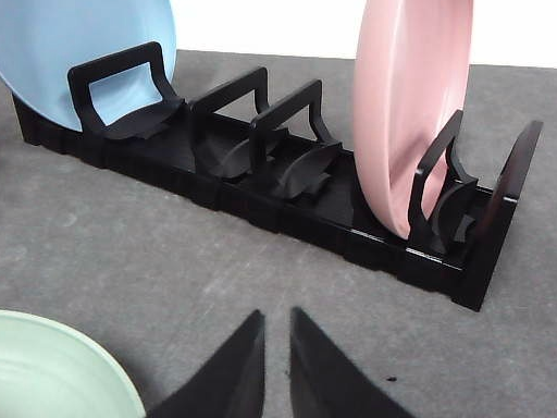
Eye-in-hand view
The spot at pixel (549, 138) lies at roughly 0.496 meters from the camera.
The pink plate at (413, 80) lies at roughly 0.352 meters from the camera.
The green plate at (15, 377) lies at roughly 0.231 meters from the camera.
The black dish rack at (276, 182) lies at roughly 0.354 meters from the camera.
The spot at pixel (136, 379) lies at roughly 0.243 meters from the camera.
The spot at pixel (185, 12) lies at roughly 0.667 meters from the camera.
